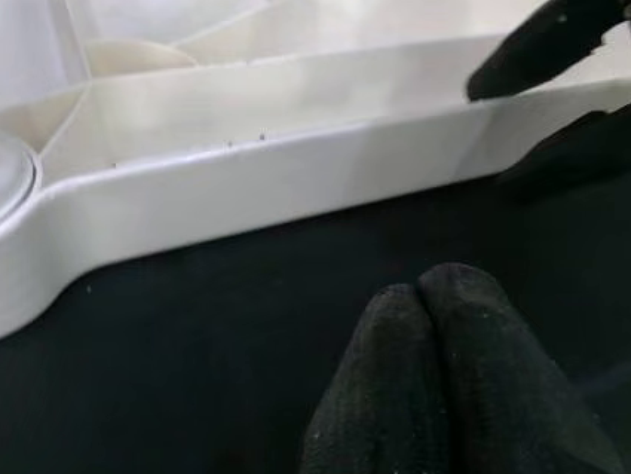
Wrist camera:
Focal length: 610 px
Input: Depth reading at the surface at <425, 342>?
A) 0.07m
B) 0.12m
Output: A
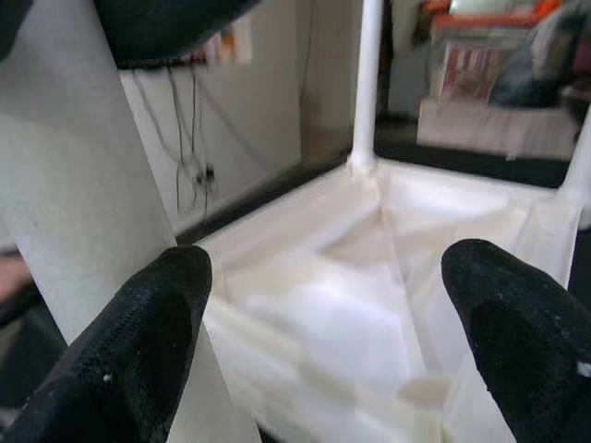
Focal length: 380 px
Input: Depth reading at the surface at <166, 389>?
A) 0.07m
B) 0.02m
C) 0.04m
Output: A
